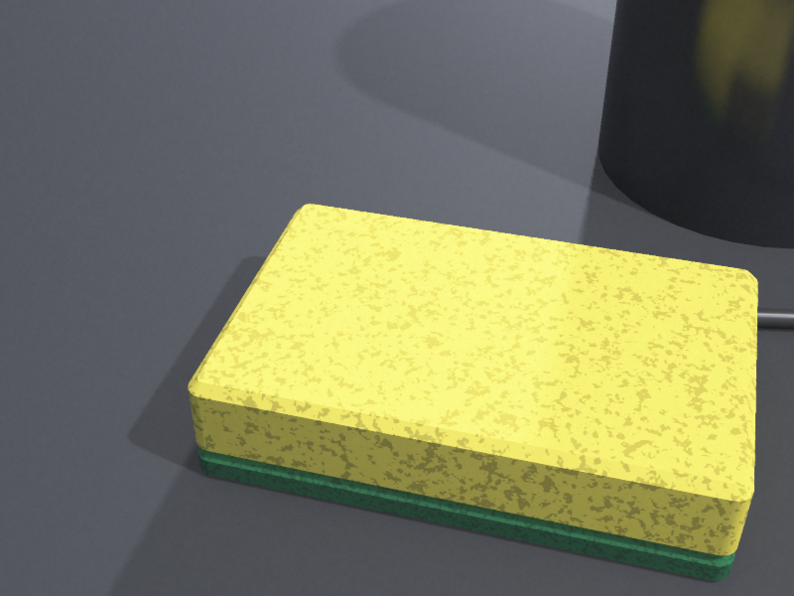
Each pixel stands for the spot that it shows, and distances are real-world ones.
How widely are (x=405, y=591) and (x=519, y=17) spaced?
255 mm

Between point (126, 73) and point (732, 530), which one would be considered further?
point (126, 73)

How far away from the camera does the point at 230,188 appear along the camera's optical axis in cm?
30.4

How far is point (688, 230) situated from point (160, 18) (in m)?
0.211

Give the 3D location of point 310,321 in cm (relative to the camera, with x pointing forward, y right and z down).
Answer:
(21.9, -1.7, 0.5)

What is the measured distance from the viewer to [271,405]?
202 mm

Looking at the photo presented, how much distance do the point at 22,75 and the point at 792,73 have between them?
239 millimetres

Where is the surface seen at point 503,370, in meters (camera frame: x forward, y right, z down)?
(0.208, 0.020, 0.014)

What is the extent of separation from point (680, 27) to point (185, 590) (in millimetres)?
171

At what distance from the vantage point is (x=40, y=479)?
0.716 ft

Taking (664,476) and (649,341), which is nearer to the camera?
(664,476)

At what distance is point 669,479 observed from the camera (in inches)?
7.37

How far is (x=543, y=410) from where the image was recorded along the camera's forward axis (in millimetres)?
199

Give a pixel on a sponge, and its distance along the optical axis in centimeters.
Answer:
[493,386], 20.4 centimeters

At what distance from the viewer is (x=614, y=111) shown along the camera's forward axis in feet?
0.978

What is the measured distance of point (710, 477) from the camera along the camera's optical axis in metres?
0.186

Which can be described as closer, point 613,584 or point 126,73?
point 613,584

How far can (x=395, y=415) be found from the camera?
19.8cm
